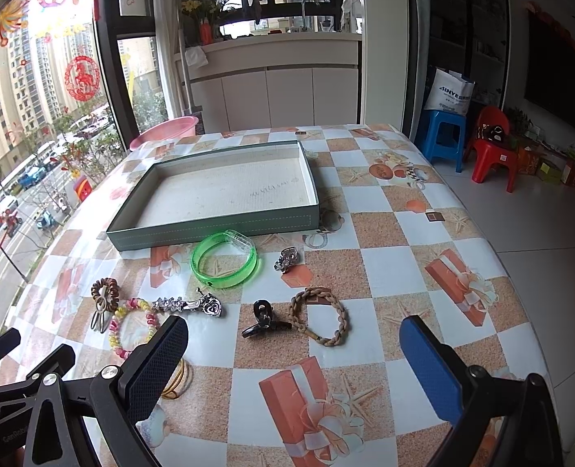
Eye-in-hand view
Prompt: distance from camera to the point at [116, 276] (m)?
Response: I'd estimate 0.269 m.

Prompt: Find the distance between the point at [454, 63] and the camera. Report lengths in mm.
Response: 1229 mm or so.

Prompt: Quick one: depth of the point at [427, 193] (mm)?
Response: Looks like 342 mm.

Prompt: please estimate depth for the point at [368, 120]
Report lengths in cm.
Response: Somewhere near 140.1 cm.

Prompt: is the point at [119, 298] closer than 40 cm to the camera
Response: Yes

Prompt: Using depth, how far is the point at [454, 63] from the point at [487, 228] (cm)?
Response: Roughly 126.0 cm.

